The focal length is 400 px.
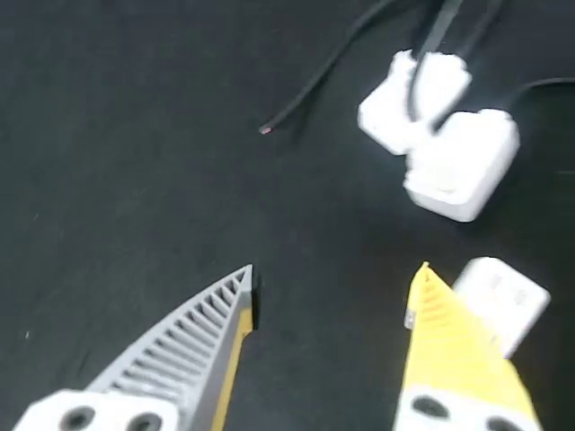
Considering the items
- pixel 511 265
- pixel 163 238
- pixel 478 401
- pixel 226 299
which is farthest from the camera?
pixel 163 238

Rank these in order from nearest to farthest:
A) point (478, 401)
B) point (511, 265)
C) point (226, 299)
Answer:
point (478, 401), point (226, 299), point (511, 265)

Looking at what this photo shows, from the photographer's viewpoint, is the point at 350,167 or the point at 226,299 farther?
the point at 350,167

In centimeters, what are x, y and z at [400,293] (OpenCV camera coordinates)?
(5.4, 3.6, 19.3)

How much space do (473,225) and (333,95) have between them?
0.096 m

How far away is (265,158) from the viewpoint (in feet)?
0.701

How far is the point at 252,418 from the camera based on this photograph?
0.191m

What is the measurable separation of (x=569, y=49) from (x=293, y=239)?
0.552ft

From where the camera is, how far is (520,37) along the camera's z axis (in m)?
0.207

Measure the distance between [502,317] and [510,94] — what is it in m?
0.110

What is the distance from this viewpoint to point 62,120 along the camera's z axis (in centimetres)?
23.4

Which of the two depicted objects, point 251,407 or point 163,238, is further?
point 163,238

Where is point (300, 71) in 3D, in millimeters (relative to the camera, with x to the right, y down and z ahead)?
(8, -78, 220)

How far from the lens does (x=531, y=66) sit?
0.204m

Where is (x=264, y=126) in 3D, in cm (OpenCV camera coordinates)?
(-1.2, -4.8, 21.6)

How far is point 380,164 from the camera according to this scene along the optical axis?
0.205 meters

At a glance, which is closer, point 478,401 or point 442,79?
point 478,401

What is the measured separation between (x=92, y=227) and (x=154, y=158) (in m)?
0.050

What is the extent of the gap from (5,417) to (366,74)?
0.849ft

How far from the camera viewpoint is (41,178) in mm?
229

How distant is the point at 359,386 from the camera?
7.39 inches

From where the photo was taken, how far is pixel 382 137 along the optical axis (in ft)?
0.647

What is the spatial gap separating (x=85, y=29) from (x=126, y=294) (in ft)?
0.526
